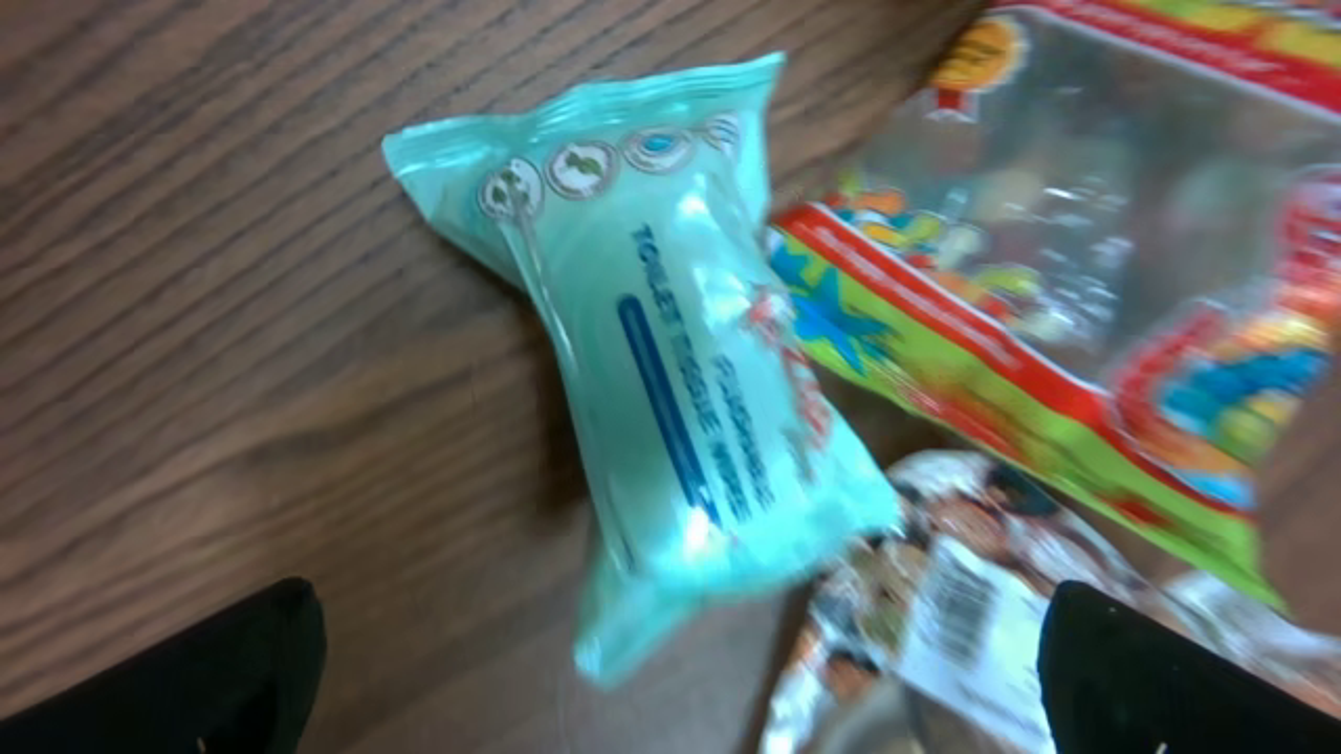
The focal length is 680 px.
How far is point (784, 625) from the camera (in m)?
0.19
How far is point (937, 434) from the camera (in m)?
0.19
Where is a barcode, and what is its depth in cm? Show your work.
Position in the image: (960, 589)
Edges: (947, 655), (968, 570)
Span in pixels = sqrt((968 - 947)^2 + (655 - 570)^2) = 88 px
Physical span: about 2.2 cm
Distance from the camera = focal length * physical span / span in pixels = 680 * 2.2 / 88 = 17.0 cm
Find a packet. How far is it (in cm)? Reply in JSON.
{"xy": [598, 191], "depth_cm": 13.0}
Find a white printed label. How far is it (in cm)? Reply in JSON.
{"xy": [971, 641], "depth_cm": 16.6}
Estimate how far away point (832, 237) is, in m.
0.16
